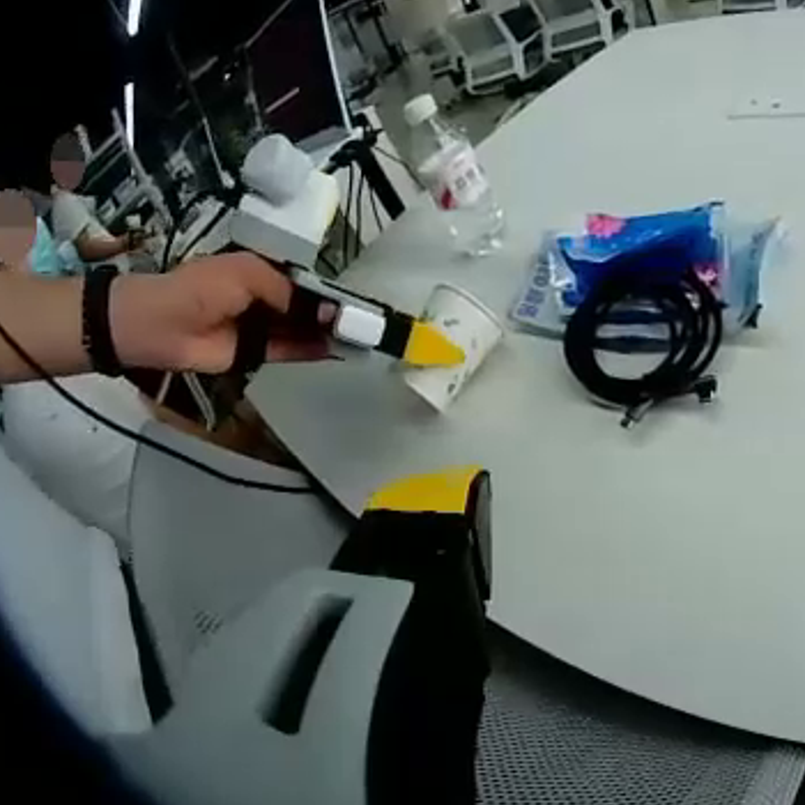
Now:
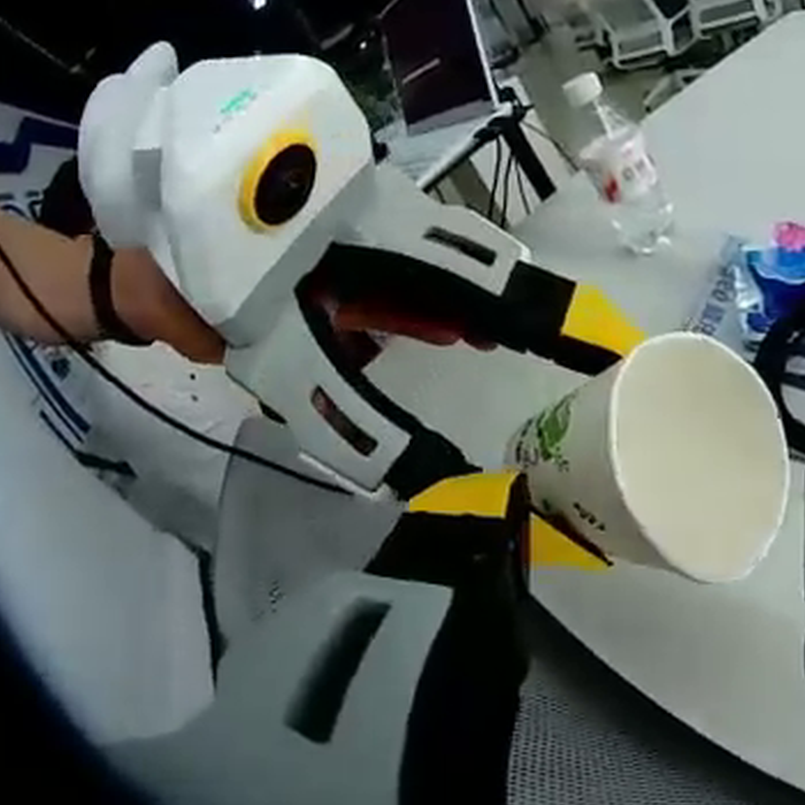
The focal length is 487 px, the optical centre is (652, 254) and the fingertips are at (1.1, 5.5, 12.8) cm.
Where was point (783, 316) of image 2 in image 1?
[592, 291]
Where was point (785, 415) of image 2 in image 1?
[597, 372]
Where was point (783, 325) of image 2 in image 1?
[592, 298]
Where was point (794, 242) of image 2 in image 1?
[603, 230]
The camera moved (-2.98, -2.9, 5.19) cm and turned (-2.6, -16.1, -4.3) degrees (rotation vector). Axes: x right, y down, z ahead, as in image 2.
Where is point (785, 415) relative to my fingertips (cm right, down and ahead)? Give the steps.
In image 1: (597, 372)
Lens distortion: too large to triangulate
Depth by eye: about 25.6 cm
Right of the camera: about 7.5 cm
Down from the camera: about 9.1 cm
Offset = (right, down, depth) - fingertips = (7.5, 9.1, 25.6) - (1.1, 5.5, 12.8) = (6.4, 3.6, 12.8) cm
Is that point where the fingertips would close? no
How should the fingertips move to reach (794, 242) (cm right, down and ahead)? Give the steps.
In image 1: (603, 230)
Lens distortion: too large to triangulate
Depth by eye: about 35.2 cm
Right of the camera: about 10.6 cm
Down from the camera: about -0.9 cm
Offset = (right, down, depth) - fingertips = (10.6, -0.9, 35.2) - (1.1, 5.5, 12.8) = (9.5, -6.4, 22.4) cm
Is that point where the fingertips would close? no
